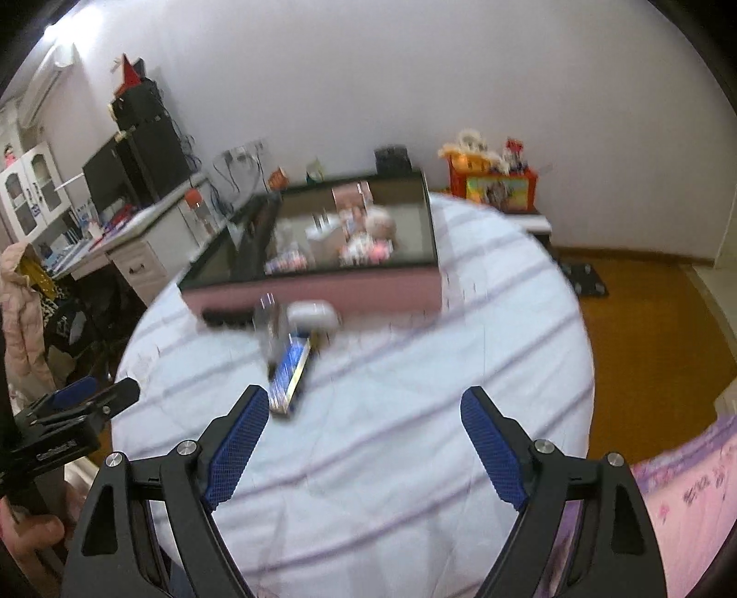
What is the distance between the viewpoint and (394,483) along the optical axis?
0.15m

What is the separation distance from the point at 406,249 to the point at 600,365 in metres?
1.05

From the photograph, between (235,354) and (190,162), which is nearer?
(235,354)

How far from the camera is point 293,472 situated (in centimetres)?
16.8

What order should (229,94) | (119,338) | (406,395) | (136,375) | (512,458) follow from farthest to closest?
(119,338), (229,94), (136,375), (406,395), (512,458)

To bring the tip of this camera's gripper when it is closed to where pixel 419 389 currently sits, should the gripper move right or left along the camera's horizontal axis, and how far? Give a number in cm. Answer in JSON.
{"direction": "right", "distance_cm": 4.0}

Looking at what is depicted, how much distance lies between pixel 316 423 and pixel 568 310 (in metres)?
0.24

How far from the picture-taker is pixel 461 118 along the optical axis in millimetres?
889

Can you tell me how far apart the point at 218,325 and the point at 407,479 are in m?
0.25

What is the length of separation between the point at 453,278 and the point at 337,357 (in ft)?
0.45

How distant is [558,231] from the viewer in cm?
117.1

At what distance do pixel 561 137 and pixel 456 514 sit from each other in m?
1.40

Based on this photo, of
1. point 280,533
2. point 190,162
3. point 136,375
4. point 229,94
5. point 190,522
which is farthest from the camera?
point 190,162

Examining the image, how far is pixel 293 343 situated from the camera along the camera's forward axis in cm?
23.6

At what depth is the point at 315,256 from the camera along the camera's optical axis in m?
0.30

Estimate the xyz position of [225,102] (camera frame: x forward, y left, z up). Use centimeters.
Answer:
(87.3, 60.0, 93.0)

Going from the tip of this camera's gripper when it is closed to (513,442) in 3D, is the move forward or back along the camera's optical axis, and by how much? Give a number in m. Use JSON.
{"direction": "back", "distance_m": 0.059}

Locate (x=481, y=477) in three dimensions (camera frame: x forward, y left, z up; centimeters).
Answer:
(14.4, -7.3, -10.0)

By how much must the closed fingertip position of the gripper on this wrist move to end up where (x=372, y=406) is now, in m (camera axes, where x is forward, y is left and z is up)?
(0.066, -0.005, -0.028)

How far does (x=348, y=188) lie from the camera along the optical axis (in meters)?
0.36

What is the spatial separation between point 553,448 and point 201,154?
1.53 metres

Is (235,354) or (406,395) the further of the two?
(235,354)

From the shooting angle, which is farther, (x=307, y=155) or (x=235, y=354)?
(x=307, y=155)

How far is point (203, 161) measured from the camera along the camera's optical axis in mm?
1076

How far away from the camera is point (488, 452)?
0.264 feet

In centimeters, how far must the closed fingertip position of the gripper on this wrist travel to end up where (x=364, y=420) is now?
7.0

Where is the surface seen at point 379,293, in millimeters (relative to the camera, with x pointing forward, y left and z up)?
(239, -13, 18)
